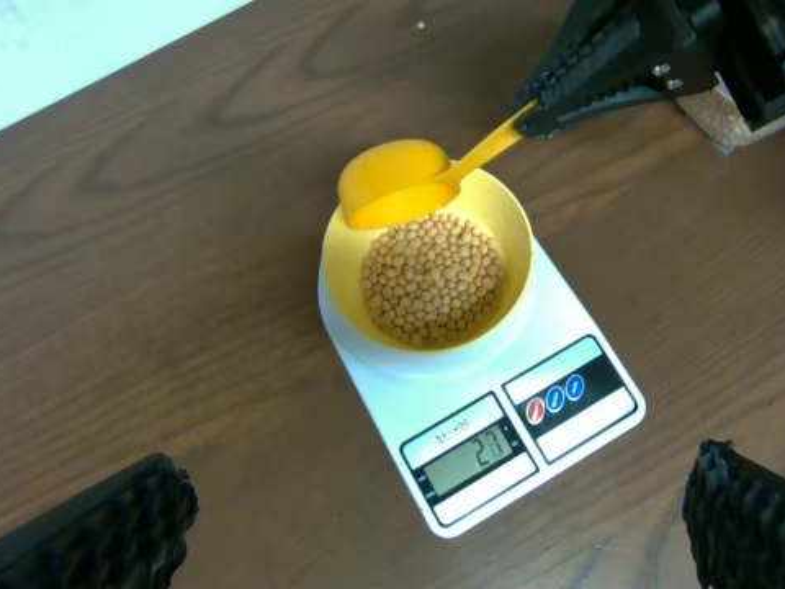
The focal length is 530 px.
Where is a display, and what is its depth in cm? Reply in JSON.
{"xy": [484, 450], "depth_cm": 32.4}
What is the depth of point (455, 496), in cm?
31.6
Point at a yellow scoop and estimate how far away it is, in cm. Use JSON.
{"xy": [399, 179], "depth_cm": 26.0}
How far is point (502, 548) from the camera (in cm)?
31.9
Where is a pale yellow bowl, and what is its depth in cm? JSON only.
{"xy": [488, 205], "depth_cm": 32.6}
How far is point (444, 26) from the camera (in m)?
0.466
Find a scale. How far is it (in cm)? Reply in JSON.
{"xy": [494, 411], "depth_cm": 32.8}
